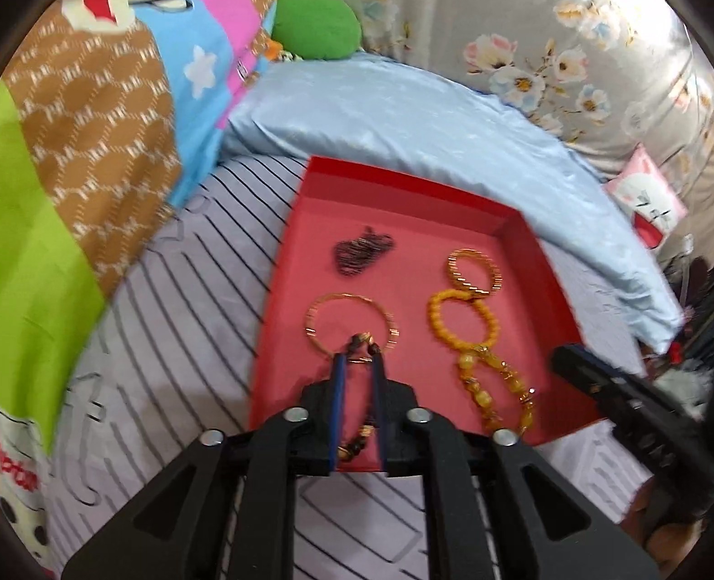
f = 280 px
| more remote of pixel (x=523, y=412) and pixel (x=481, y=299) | pixel (x=481, y=299) |
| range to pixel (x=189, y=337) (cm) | 15.8 |
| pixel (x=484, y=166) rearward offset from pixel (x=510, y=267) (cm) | 8.2 |
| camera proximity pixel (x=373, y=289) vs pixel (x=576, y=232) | pixel (x=373, y=289) |
